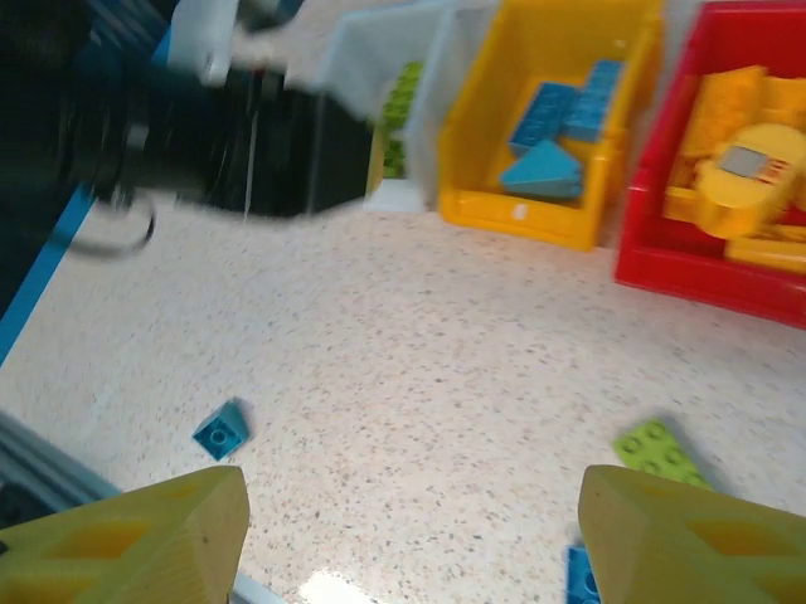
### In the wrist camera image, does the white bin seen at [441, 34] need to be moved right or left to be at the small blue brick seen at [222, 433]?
Left

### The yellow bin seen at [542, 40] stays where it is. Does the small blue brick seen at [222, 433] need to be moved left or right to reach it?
Right

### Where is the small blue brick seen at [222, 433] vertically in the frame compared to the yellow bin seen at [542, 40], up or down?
Down

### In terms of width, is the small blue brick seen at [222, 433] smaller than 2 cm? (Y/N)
N

